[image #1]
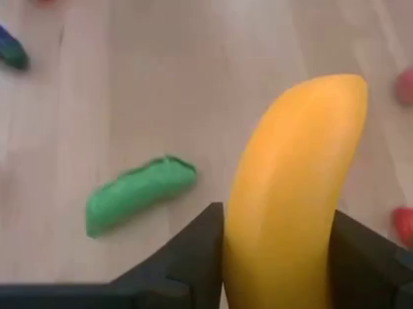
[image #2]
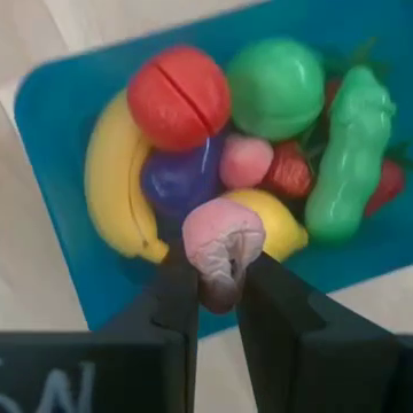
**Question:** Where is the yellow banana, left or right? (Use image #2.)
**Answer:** left

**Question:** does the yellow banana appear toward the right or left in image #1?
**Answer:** right

